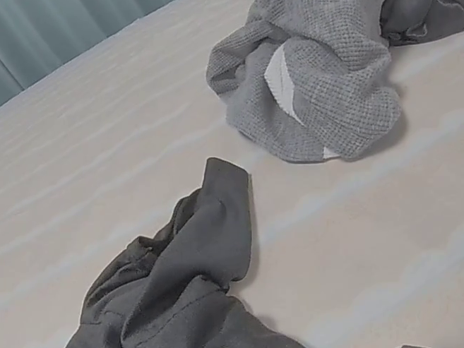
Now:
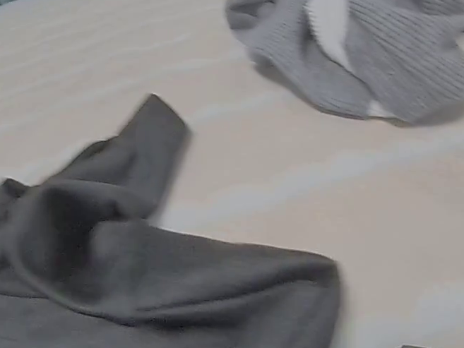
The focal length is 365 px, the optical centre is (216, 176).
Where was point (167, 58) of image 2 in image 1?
[172, 133]
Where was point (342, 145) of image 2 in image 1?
[304, 190]
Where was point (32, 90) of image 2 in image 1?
[74, 182]
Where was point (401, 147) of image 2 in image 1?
[348, 181]
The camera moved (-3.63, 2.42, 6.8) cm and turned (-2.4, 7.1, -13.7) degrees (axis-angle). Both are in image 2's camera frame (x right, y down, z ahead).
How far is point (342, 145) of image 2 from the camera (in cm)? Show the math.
Same point in image 1: (304, 190)
Lens distortion: small
With the camera's turn undone = (304, 190) rotated by (2.4, -7.1, 13.7) degrees = (254, 189)
Parallax in x = 254 − 342 = -88 px
Pixels from centre = 254 − 216 = 38 px
Depth = (focal length × move right − pixels from centre × move ahead) / parallax = (365 × (-3.63) − 38 × 6.8) / (-88) = (-1324.95 − 258.4) / (-88) = -1583.35 / (-88) = 18.0 cm
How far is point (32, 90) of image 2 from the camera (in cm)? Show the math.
Same point in image 1: (74, 182)
Lens distortion: too large to triangulate
Depth ≈ 30.7 cm
